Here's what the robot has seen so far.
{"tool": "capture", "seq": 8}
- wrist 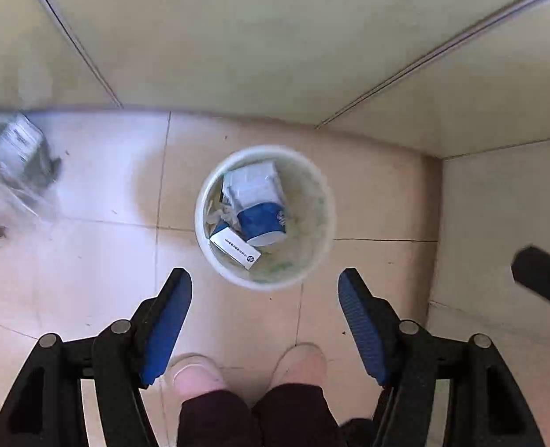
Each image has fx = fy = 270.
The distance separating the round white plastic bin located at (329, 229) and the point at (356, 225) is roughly 0.243 meters.
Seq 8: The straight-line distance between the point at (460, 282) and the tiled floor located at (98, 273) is 0.742 meters.
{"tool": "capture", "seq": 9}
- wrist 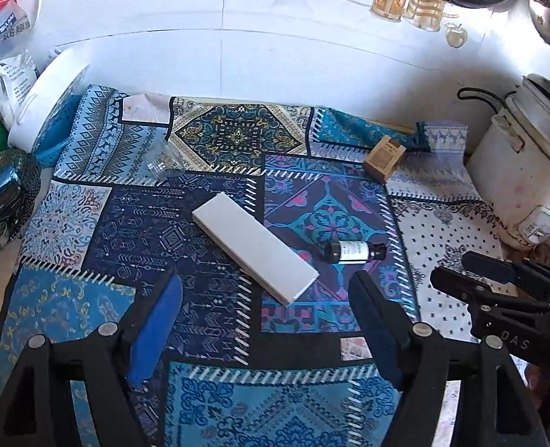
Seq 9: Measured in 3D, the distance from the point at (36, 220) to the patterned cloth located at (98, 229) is 0.115 meters.
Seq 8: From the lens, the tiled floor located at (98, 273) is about 0.439 meters away.
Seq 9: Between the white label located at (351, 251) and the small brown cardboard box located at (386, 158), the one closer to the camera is the white label.
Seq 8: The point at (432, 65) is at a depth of 0.221 meters.
